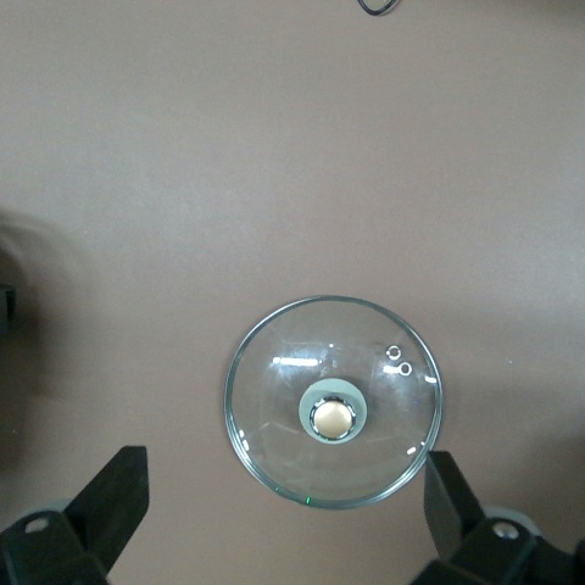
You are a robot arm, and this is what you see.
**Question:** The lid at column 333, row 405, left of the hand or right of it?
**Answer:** right

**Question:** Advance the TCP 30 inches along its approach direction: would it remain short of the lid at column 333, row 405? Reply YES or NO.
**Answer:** NO

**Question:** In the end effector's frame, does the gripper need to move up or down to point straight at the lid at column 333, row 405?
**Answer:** down

